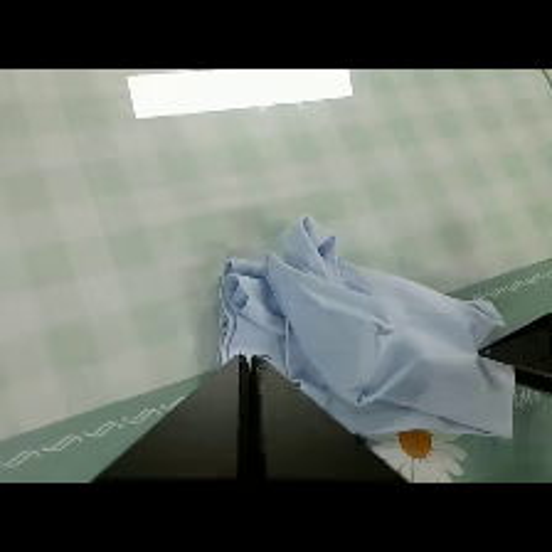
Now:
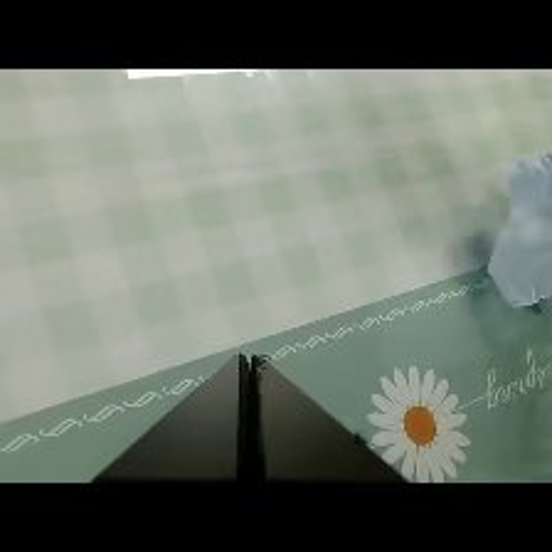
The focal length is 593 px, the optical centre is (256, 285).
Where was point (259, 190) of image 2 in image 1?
[252, 216]
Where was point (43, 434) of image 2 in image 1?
[45, 449]
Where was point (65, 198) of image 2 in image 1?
[67, 226]
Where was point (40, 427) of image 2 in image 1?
[42, 443]
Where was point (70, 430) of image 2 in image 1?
[71, 444]
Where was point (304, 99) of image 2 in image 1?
[294, 130]
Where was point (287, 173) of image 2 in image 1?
[278, 199]
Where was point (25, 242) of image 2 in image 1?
[29, 268]
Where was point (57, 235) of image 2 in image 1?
[59, 261]
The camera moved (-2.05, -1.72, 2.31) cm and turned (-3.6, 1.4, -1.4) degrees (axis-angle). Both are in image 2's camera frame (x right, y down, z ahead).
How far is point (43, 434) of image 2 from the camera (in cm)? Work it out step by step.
In image 1: (45, 449)
Lens distortion: small
With the camera's turn undone = (45, 449) rotated by (3.6, -1.4, 1.4) degrees = (28, 406)
Disparity in y = 406 - 434 = -28 px
Pixels from centre = 406 - 285 = 121 px
Depth = (focal length * move down - pixels from centre * move ahead) / disparity = (593 * (-1.72) - 121 * 2.31) / (-28) = (-1019.96 - 279.51) / (-28) = -1299.47 / (-28) = 46.4 cm
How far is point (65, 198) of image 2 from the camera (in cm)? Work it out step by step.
In image 1: (67, 226)
Lens distortion: small
With the camera's turn undone = (67, 226) rotated by (3.6, -1.4, 1.4) degrees = (51, 183)
Disparity in y = 183 - 198 = -15 px
Pixels from centre = 183 - 285 = -102 px
Depth = (focal length * move down - pixels from centre * move ahead) / disparity = (593 * (-1.72) - (-102) * 2.31) / (-15) = (-1019.96 - (-235.62)) / (-15) = -784.34 / (-15) = 52.3 cm
